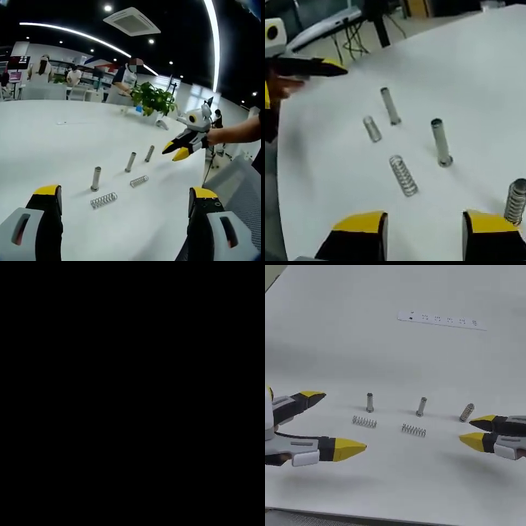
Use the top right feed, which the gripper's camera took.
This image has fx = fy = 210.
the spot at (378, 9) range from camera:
0.679 m.
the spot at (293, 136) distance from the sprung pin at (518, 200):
0.396 m.
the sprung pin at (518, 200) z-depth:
0.123 m.
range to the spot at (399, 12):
5.129 m.
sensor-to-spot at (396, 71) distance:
0.485 m.
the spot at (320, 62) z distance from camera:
0.320 m.
